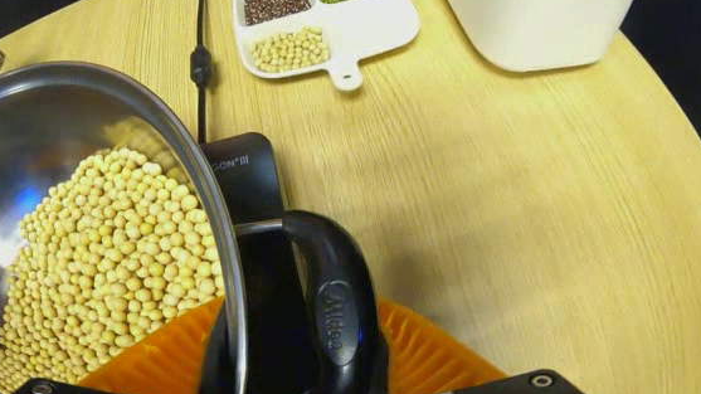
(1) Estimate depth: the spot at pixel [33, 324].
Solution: ~0.161 meters
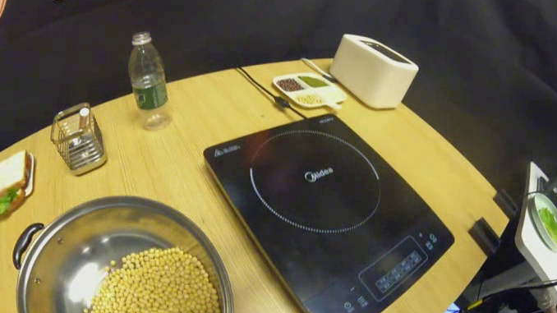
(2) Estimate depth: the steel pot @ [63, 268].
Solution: ~0.201 meters
